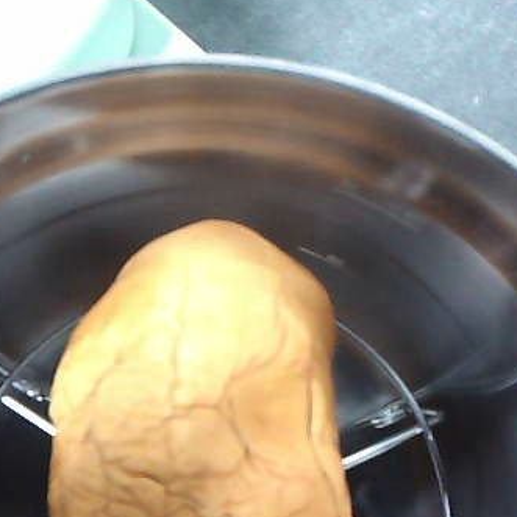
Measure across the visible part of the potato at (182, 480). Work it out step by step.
Actual size ≈ 4.4 cm
Edges: (49, 493), (339, 466)
Apparent size = √((339 − 49)² + (493 − 466)²) = 291 px
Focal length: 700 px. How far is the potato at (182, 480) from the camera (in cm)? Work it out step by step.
Distance = focal length × actual size ÷ apparent size = 700 × 4.4 ÷ 291 = 10.6 cm
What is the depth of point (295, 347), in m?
0.107
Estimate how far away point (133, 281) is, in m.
0.112
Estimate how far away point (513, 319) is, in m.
0.113
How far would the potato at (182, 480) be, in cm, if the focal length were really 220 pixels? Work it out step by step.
Distance = focal length × actual size ÷ apparent size = 220 × 4.4 ÷ 291 = 3.3 cm
